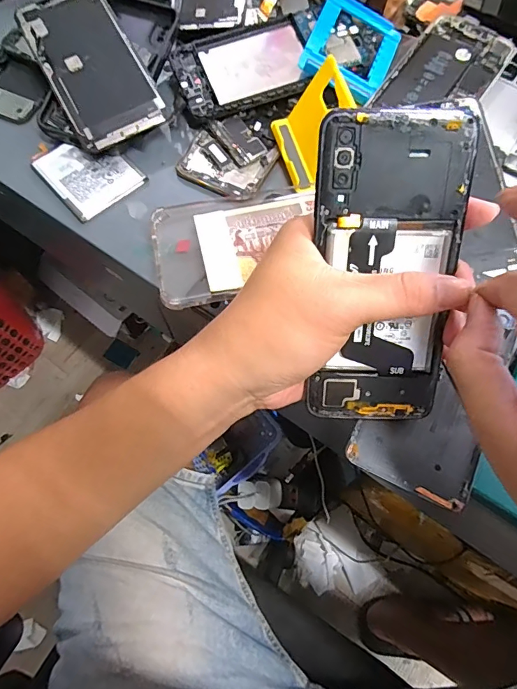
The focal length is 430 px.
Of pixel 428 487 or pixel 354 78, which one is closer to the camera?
pixel 428 487

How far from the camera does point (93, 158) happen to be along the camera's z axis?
341mm

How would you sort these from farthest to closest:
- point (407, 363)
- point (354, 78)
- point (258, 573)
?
point (258, 573), point (354, 78), point (407, 363)

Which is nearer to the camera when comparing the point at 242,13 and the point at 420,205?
the point at 420,205

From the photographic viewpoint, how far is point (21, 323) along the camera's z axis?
961 mm

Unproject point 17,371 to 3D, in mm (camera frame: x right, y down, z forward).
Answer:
(-567, 63, 1015)

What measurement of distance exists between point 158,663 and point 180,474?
0.173 metres

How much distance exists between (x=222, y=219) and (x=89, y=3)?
0.233 m

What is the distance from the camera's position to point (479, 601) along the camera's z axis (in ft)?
2.835

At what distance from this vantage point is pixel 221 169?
1.133ft

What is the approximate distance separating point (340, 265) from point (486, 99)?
0.248 m

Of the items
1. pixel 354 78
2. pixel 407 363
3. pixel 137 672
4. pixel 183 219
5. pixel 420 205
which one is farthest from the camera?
pixel 137 672

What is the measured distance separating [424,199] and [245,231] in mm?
133

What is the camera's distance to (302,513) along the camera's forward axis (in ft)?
2.309

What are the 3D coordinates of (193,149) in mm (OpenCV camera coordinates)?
(-53, -159, 350)

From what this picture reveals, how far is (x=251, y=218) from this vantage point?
1.031 ft

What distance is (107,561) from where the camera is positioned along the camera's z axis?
42.5 cm

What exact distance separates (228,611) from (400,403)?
1.119 feet

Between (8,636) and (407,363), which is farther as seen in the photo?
(8,636)

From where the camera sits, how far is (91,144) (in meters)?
0.331

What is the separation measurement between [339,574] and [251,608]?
48.3cm

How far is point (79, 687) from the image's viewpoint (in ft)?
1.325

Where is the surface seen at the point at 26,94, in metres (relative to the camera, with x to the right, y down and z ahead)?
(-0.201, -0.217, 0.374)
